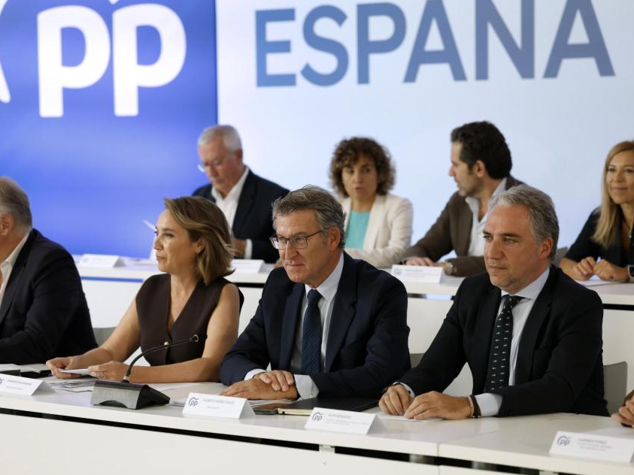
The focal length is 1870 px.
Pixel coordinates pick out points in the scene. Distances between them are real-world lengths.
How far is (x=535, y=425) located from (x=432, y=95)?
353 inches

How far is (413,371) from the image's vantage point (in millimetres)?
5401

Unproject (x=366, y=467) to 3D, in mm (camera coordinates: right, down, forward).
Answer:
(114, 526, 4283)

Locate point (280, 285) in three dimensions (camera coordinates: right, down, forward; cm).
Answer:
(-12, 16, 619)

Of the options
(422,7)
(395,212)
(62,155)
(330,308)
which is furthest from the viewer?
(62,155)

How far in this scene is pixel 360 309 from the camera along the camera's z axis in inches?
231

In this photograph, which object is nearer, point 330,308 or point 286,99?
point 330,308

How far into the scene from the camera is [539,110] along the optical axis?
12821 mm

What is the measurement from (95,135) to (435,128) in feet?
11.4

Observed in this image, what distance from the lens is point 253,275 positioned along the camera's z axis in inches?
372

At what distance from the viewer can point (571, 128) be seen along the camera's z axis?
41.6ft

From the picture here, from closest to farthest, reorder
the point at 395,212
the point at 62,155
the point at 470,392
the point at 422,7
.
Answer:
the point at 470,392 < the point at 395,212 < the point at 422,7 < the point at 62,155

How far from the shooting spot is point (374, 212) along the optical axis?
1105cm

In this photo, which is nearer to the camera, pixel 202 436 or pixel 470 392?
pixel 202 436

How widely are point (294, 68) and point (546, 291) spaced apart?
9162mm

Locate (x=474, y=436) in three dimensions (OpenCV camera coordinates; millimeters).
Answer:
(360, 455, 4283)

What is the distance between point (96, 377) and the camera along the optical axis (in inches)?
237

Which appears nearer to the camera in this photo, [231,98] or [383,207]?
[383,207]

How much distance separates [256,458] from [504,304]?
3.51ft

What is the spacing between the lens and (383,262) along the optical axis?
35.0 feet

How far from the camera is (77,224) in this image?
51.9 ft

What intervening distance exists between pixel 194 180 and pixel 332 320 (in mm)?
9114

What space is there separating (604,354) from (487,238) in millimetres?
2267
